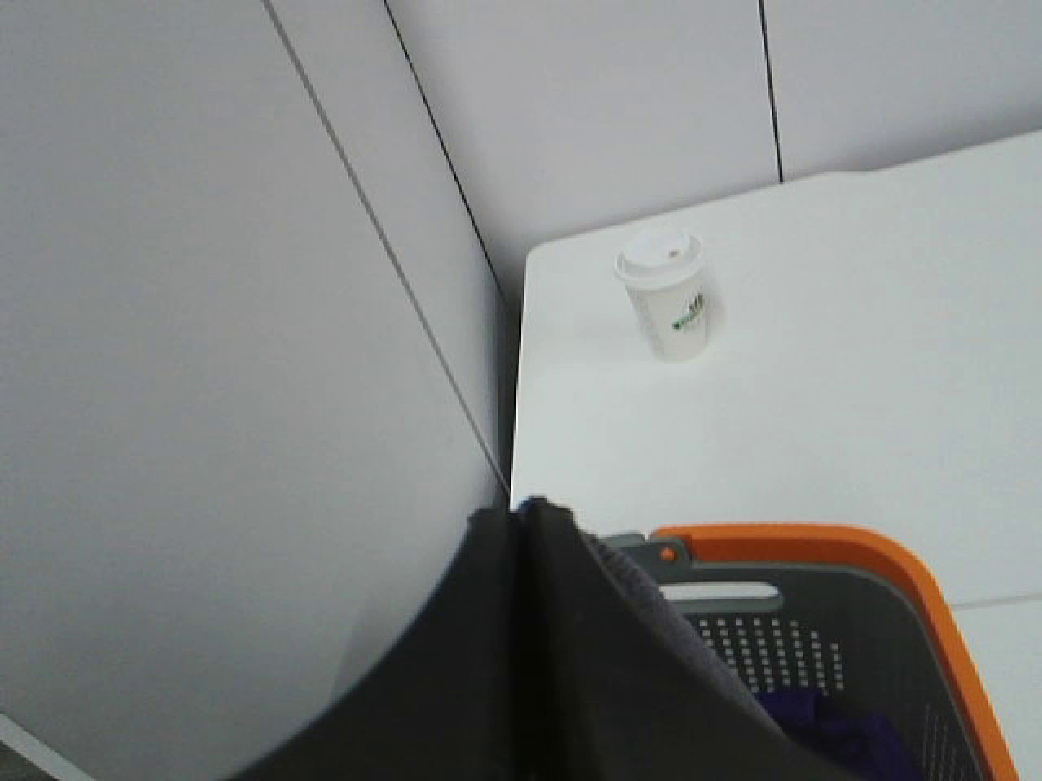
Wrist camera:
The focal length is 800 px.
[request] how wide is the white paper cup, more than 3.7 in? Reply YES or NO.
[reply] NO
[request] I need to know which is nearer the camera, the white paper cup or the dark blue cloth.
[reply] dark blue cloth
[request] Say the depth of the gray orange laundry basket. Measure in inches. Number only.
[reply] 17.5
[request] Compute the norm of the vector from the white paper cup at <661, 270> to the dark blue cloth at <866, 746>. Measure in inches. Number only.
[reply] 16.9
